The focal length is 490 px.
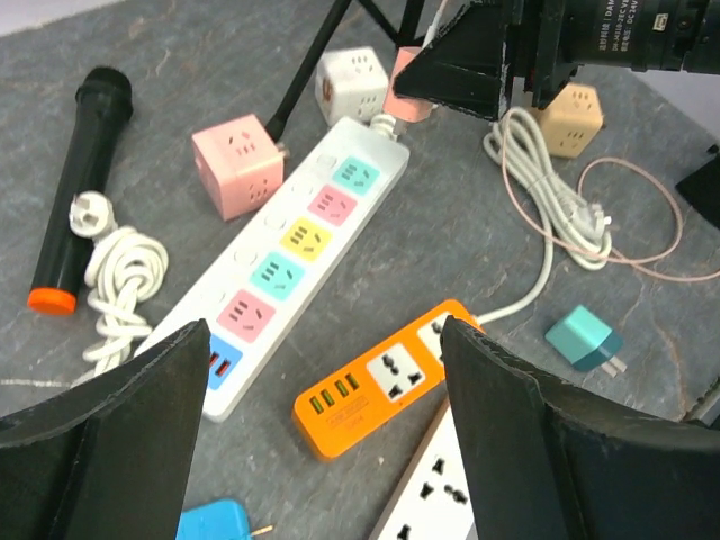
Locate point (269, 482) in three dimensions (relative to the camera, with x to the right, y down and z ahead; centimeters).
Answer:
(-6.5, 15.1, 34.1)

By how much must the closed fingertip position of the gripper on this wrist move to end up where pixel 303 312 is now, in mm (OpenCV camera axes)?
(-37, 16, 253)

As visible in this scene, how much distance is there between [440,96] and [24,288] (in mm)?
351

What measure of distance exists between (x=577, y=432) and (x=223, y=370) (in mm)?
305

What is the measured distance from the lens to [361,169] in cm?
45.0

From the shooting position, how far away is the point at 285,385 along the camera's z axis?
376mm

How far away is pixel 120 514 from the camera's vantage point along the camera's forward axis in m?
0.08

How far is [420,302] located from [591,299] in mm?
163

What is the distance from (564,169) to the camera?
1.751 feet

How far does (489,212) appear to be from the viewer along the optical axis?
489 millimetres

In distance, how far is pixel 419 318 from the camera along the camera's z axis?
0.39 m

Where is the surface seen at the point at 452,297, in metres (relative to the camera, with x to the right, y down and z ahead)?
(0.081, 0.024, 0.436)

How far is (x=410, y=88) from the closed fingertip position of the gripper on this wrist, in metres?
0.22

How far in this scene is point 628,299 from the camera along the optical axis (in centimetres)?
46.6

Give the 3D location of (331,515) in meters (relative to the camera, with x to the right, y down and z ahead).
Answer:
(-0.020, 0.172, 0.338)

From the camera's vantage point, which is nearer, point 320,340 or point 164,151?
point 320,340

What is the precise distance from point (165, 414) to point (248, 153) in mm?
328

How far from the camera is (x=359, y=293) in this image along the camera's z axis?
1.392 ft

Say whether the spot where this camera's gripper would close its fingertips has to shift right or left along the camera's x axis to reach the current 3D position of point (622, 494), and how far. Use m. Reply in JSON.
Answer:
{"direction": "right", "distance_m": 0.042}

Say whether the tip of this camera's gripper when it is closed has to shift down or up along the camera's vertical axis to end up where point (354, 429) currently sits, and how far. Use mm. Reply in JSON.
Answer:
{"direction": "down", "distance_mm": 91}

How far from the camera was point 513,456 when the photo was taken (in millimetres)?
93

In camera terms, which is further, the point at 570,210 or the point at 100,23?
the point at 100,23

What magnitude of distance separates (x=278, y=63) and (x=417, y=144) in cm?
18.5

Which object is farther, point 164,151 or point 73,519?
point 164,151

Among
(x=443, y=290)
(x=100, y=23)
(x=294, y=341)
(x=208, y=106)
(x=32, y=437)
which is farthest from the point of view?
(x=100, y=23)

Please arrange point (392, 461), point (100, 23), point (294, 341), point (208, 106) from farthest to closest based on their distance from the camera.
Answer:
point (100, 23), point (208, 106), point (294, 341), point (392, 461)

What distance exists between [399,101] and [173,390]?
272 mm
